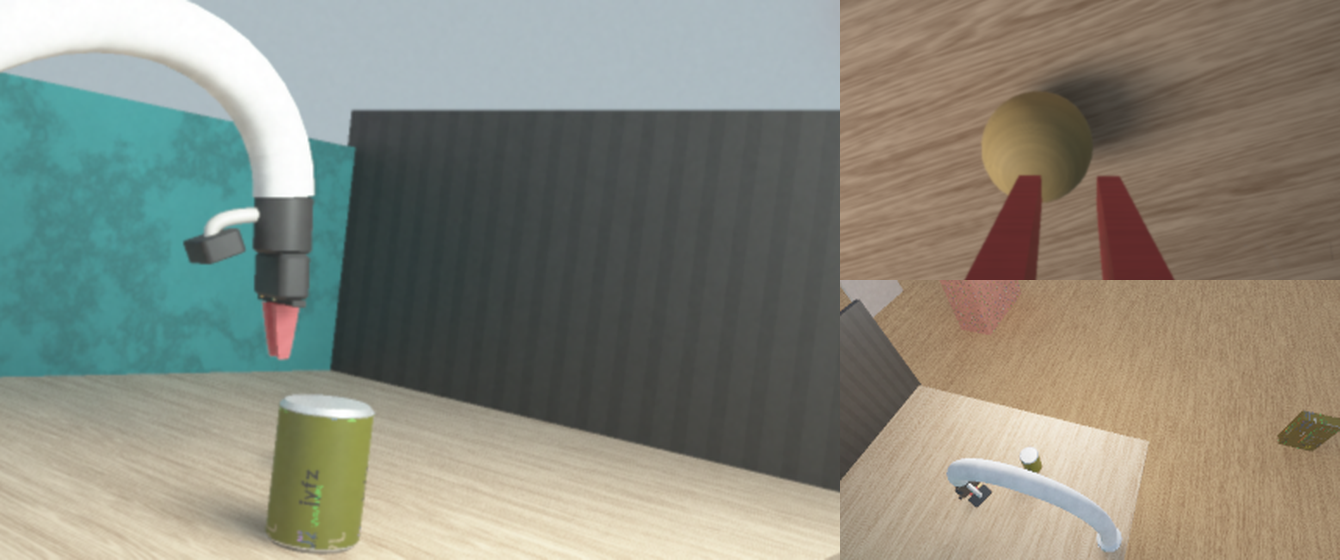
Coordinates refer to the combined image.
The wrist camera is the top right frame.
> Find the left/right offset of the ball relative to the tips of the gripper.
Left: 1.4 centimeters.
> After going 15 centimeters forward, am I still short of the ball?
No.
